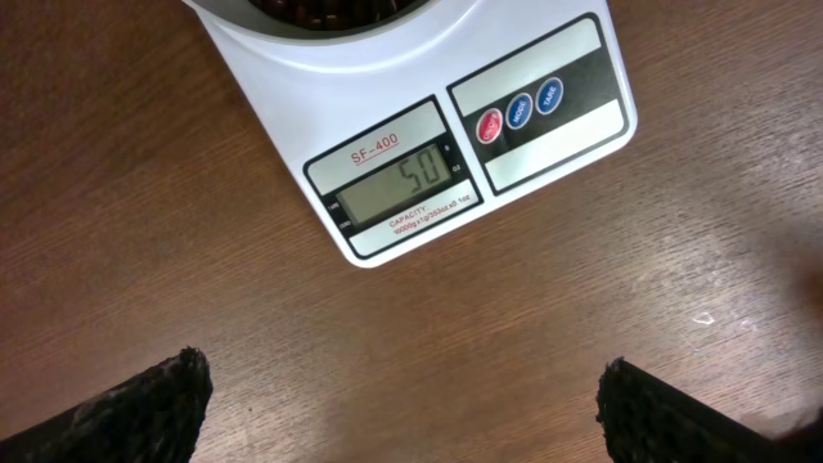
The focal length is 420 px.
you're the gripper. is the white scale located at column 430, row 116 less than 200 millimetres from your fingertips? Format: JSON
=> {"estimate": true}
